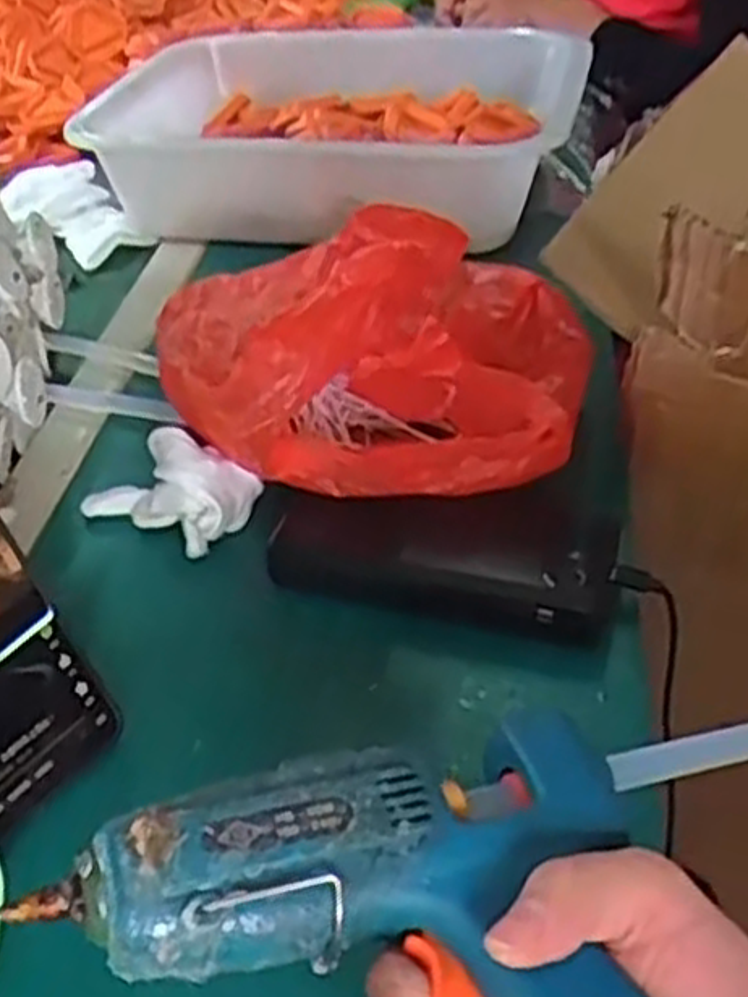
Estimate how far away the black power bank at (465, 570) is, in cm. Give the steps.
Opposite edges: (269, 501), (613, 571)
Physical size ~ 16.5 cm
Size in the image = sqrt((613 - 269)**2 + (571 - 501)**2) = 351 px
Focal length ~ 1120 px
Depth = focal length * physical size / size in the image = 1120 * 16.5 / 351 = 52.6 cm
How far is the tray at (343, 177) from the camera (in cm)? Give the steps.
Opposite edges: (68, 121), (562, 144)
Physical size ~ 41.3 cm
Size in the image = sqrt((562 - 68)**2 + (144 - 121)**2) = 495 px
Depth = focal length * physical size / size in the image = 1120 * 41.3 / 495 = 93.4 cm
